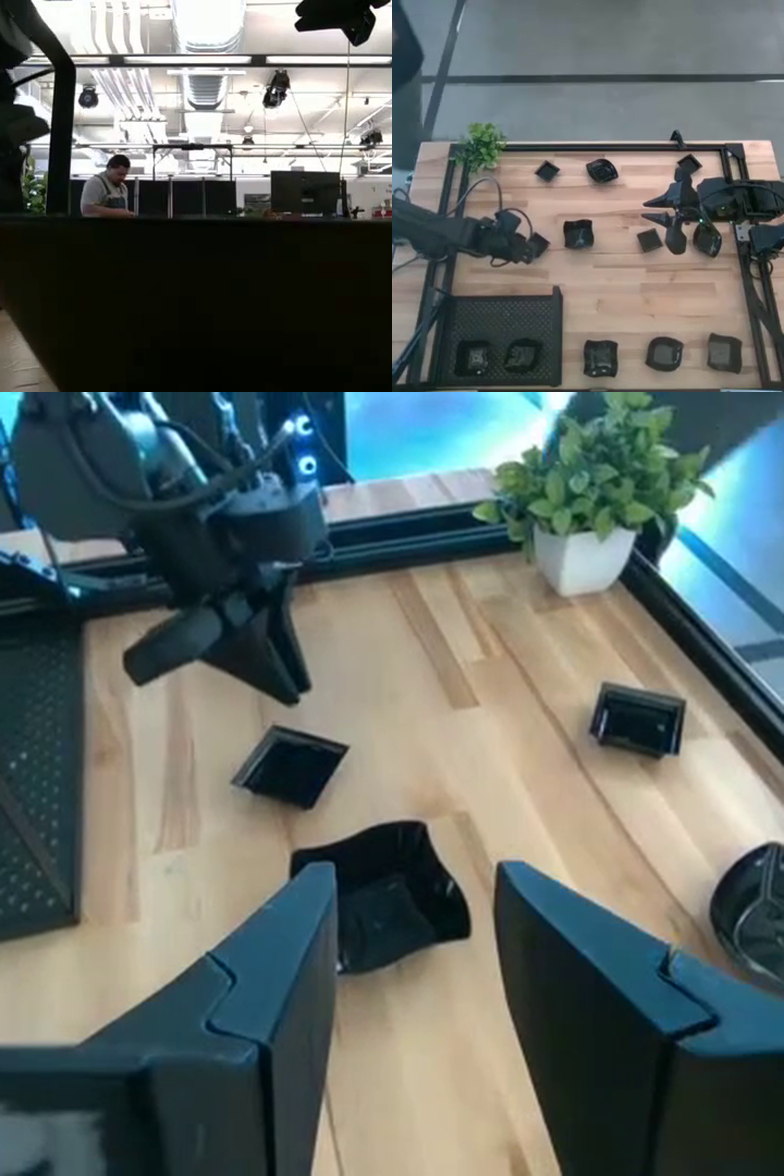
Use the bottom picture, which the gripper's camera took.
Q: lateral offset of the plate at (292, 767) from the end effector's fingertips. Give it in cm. left 6.2
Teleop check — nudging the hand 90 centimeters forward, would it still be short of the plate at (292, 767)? no
